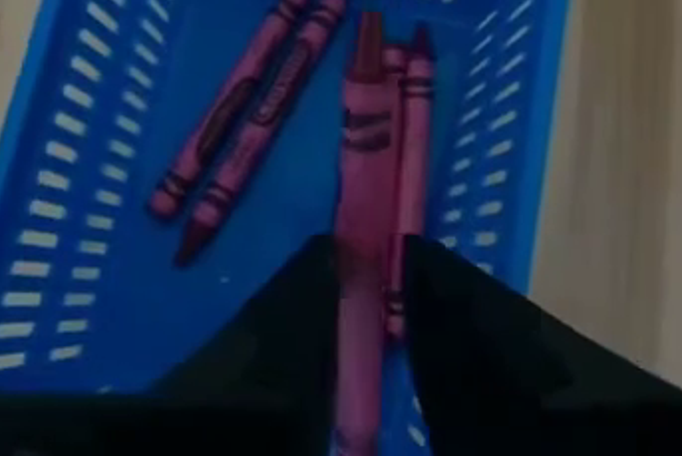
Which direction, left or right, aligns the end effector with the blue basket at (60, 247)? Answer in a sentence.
For the blue basket at (60, 247), it's left.
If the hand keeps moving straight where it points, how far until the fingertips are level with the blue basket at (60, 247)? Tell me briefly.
Around 4.3 cm forward.
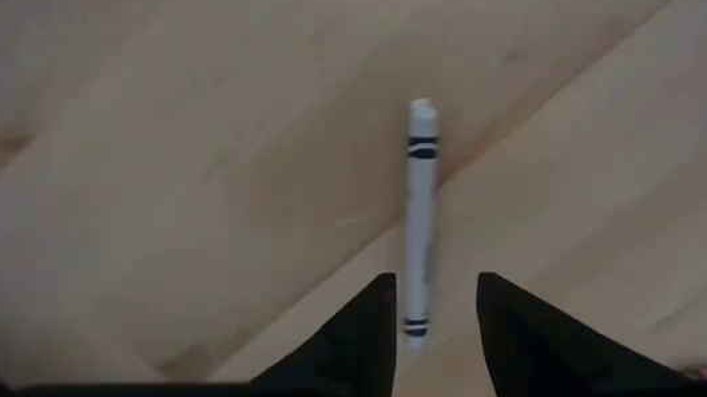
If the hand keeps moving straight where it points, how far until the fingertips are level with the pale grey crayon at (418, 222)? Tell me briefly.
Around 3.7 cm forward.
